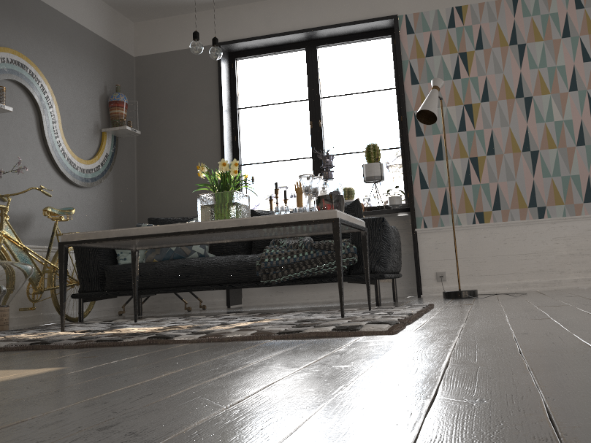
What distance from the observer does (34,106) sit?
5.17m

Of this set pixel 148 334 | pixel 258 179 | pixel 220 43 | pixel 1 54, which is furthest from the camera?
pixel 258 179

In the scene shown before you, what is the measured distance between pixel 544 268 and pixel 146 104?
4.15 meters

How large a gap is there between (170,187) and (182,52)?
1.40 m

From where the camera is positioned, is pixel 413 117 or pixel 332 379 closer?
pixel 332 379

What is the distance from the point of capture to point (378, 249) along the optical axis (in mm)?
4204

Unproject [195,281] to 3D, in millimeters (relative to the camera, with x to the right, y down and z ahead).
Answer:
(-675, 401, 4462)

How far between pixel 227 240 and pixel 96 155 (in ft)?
8.60

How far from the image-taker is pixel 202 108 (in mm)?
6448

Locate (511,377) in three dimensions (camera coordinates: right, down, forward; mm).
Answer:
(381, 274, 1149)

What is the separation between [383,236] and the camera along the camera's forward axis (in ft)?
13.9

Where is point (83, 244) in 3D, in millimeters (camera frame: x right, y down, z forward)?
(-1113, 119, 3478)

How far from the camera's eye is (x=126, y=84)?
6.54 meters

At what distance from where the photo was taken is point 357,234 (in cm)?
425

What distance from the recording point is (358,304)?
4.84m

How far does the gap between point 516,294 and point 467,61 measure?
2191 mm

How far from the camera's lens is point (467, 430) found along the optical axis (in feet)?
2.57

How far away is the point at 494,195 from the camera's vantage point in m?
5.58

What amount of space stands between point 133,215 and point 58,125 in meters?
1.39

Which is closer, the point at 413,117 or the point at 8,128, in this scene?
the point at 8,128

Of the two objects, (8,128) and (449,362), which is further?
(8,128)

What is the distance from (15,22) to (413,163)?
349 centimetres

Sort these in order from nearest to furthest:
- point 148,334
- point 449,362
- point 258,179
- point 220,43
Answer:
1. point 449,362
2. point 148,334
3. point 220,43
4. point 258,179
